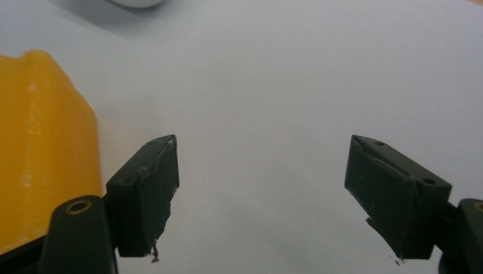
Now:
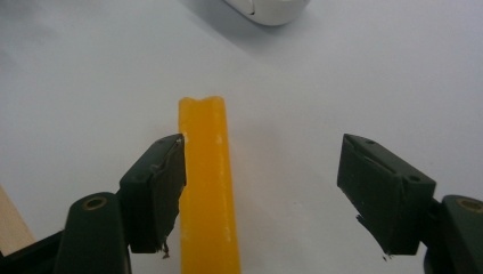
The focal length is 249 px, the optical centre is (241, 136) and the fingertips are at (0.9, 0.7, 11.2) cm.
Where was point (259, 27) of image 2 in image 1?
[129, 12]
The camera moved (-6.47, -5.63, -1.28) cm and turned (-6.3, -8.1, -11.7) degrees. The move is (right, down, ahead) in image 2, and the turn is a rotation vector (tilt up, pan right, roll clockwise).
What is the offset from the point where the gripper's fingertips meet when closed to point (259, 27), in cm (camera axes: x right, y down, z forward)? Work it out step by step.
Match in image 1: (129, 12)
Lens distortion: small
Corrected for the turn = (129, 12) rotated by (6.3, 8.1, 11.7) degrees = (193, -35)
Parallax in x = 193 - 259 = -66 px
Pixels from centre = 193 - 241 = -48 px
Depth = (focal length × move right - pixels from centre × move ahead) / parallax = (249 × (-6.47) - (-48) × (-1.28)) / (-66) = (-1611.03 - 61.44) / (-66) = -1672.47 / (-66) = 25.3 cm
Right of the camera = (x - centre x) × depth / focal length = (259 - 241) × 25.3 / 249 = 1.8 cm
Down from the camera = (y - centre y) × depth / focal length = (27 - 136) × 25.3 / 249 = -11.1 cm
Offset = (right, down, depth) - fingertips = (1.8, -11.1, 25.3) - (0.9, 0.7, 11.2) = (0.9, -11.8, 14.1) cm
Between the fingers? no
